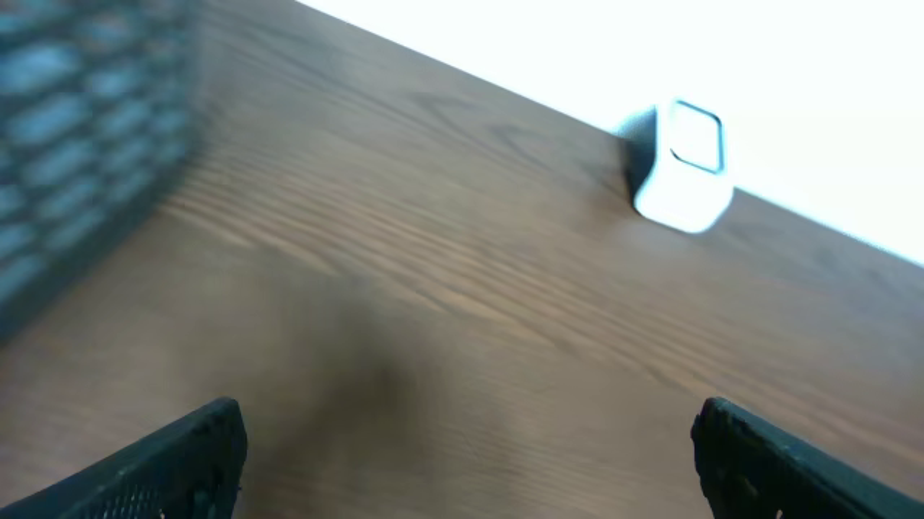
Getting the TCP in line with the grey slatted basket located at (94, 52) takes 14.5 cm left and 6.6 cm up.
Depth-wise, along the approach, the grey slatted basket located at (94, 52) lies in front of the fingers by 12.8 cm.
